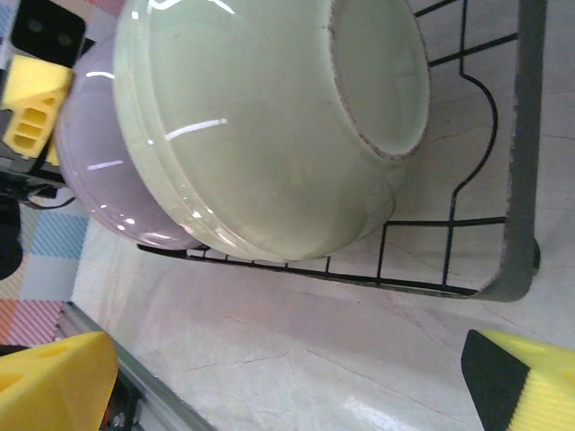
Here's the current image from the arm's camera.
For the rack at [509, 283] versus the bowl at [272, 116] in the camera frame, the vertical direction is down.
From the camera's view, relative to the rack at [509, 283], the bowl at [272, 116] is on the left.
